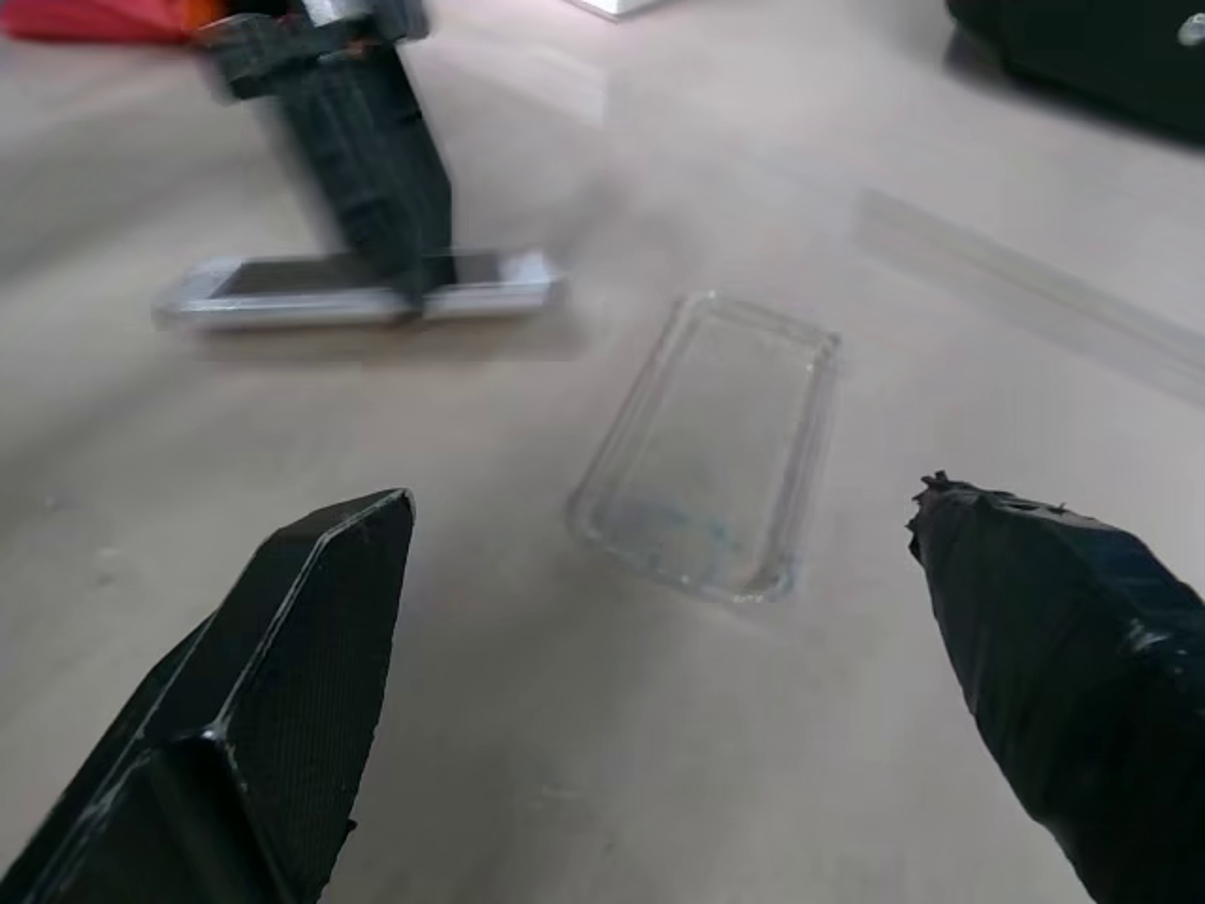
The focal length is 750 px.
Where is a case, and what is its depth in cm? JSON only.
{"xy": [706, 441], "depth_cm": 23.6}
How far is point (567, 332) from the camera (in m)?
0.26
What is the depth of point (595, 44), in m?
0.42
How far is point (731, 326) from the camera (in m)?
0.28
